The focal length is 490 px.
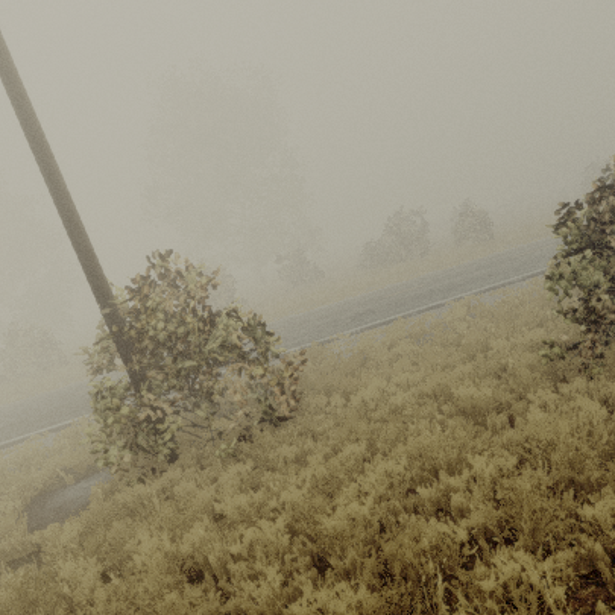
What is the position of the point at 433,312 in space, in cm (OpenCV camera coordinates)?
(407, 18, 1516)

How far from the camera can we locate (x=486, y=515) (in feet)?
15.1

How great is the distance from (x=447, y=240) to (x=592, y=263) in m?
30.7

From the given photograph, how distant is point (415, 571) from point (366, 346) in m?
7.61

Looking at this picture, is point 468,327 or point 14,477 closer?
point 14,477

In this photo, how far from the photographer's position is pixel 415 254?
3369 centimetres

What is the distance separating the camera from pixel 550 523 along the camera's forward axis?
13.5ft

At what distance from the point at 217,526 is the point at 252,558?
3.66ft

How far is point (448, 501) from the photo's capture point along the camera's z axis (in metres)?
5.40

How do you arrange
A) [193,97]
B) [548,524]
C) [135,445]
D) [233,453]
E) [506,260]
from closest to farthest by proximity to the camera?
[548,524], [233,453], [135,445], [506,260], [193,97]

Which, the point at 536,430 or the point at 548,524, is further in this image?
the point at 536,430

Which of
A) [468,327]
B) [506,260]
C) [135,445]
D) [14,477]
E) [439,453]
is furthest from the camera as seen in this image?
[506,260]

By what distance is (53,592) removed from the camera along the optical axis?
5.63m

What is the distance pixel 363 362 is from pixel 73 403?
412 inches

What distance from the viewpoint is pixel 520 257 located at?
19.1 m

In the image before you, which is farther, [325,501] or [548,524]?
[325,501]

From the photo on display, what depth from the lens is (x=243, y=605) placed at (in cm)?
440

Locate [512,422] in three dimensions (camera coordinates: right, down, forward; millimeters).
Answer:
(3129, 1758, 6916)

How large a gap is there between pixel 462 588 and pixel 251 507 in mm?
3043

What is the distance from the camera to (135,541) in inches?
249
